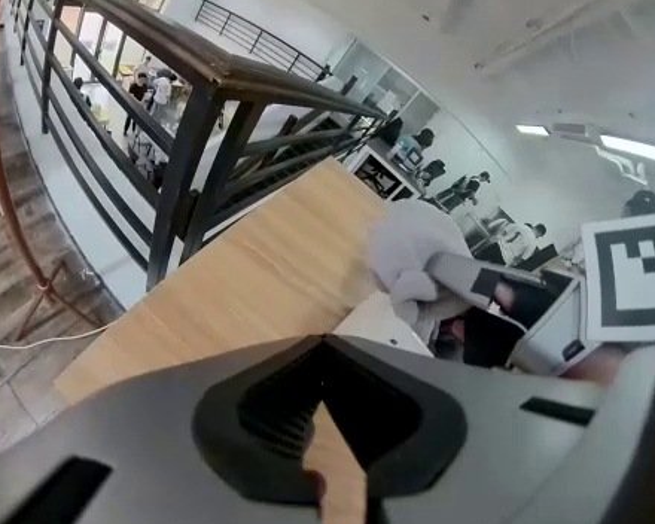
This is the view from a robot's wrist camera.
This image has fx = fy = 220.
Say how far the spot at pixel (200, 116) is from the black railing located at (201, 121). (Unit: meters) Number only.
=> 0.009
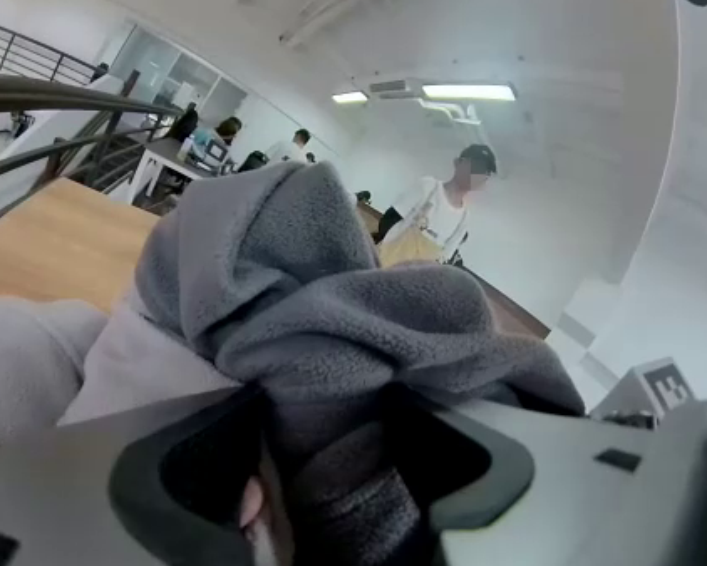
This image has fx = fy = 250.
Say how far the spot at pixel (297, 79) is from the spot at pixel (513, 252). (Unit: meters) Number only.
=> 5.216
